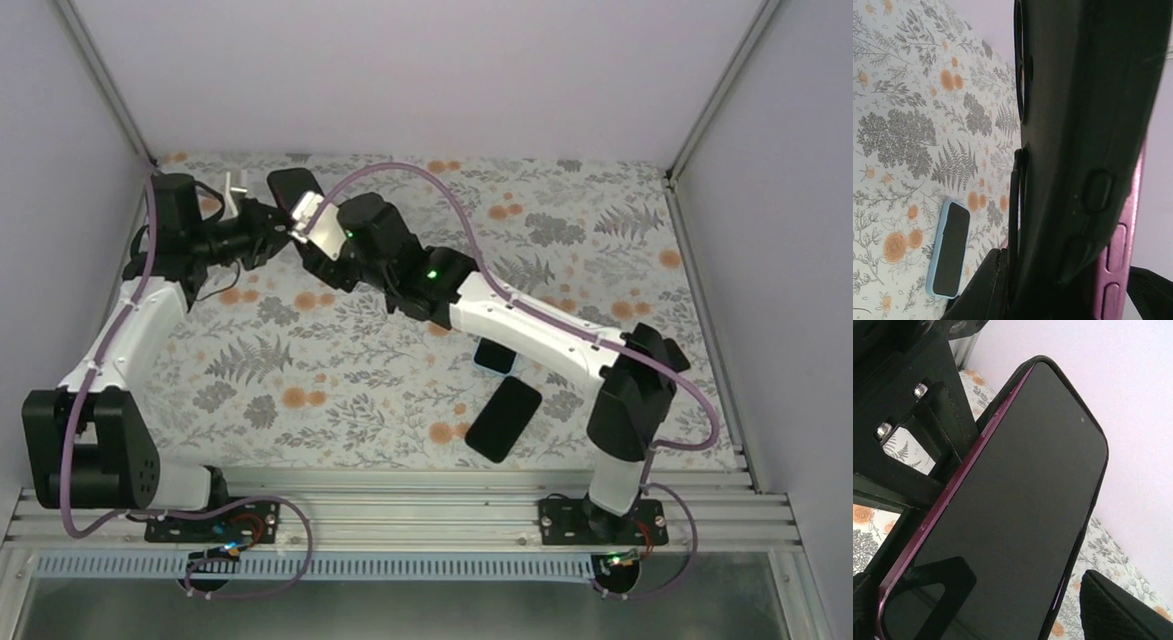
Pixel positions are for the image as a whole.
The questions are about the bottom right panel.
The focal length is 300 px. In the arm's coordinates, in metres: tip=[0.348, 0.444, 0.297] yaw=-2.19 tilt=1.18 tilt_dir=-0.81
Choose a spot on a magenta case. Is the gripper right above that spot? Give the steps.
Magenta case: at (937, 508)
Spot straight below the gripper: (975, 595)
Error right in the picture ~ -0.018 m
Error up in the picture ~ 0.022 m
Picture right, in the arm's axes = (cos(yaw), sin(yaw)) = (cos(-2.19), sin(-2.19)) = (-0.580, -0.814)
Picture up, in the arm's axes = (-sin(yaw), cos(yaw)) = (0.814, -0.580)
Move = error right * picture right + error up * picture up = -0.018 * (-0.580, -0.814) + 0.022 * (0.814, -0.580) = (0.028, 0.002) m
Goal = tip + move = (0.348, 0.444) + (0.028, 0.002) = (0.376, 0.446) m
Length of the move = sqrt(0.028**2 + 0.002**2) = 0.028 m
Lined up (within 0.02 m)? 0.028 >= 0.02, so no
